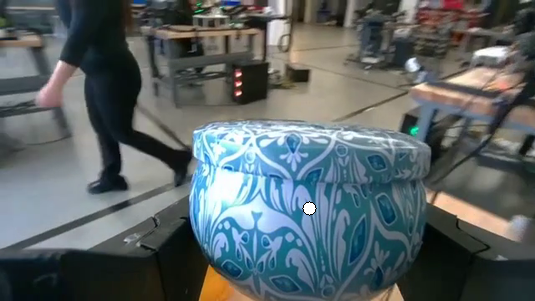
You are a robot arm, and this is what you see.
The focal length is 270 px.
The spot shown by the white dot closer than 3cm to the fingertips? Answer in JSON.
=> {"estimate": false}
